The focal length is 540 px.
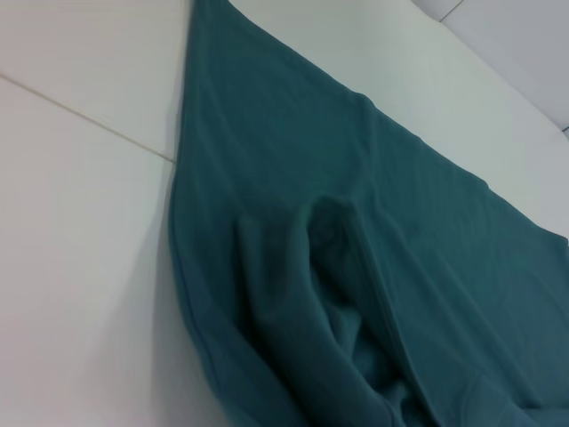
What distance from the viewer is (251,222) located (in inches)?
12.61

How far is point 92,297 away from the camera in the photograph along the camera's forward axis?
0.766 feet

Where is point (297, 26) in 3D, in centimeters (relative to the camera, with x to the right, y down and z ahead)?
(1.8, -18.0, 51.1)

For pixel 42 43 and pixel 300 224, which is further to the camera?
pixel 300 224

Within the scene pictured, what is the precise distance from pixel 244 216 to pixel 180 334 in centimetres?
9.0

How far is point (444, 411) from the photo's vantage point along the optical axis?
1.129 feet

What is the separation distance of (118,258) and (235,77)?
18.6cm

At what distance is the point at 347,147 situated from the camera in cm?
44.6

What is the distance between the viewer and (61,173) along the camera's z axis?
0.257m

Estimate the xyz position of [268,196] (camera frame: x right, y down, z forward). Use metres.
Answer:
(-0.007, -0.014, 0.344)

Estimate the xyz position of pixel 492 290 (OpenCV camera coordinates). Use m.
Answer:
(0.186, 0.063, 0.473)

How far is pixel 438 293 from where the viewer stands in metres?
0.413

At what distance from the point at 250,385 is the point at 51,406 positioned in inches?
3.58

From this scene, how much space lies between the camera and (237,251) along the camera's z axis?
300 mm

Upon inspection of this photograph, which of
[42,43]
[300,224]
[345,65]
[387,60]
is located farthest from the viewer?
[387,60]

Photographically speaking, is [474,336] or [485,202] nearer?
[474,336]

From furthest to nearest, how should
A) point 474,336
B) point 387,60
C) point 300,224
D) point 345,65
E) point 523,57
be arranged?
point 523,57
point 387,60
point 345,65
point 474,336
point 300,224

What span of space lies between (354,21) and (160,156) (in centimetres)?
39.3

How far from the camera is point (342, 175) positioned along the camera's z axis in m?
0.418

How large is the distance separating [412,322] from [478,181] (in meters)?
0.282

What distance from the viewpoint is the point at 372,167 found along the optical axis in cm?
45.1

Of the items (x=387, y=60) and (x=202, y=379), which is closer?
(x=202, y=379)

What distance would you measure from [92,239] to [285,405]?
0.398 ft
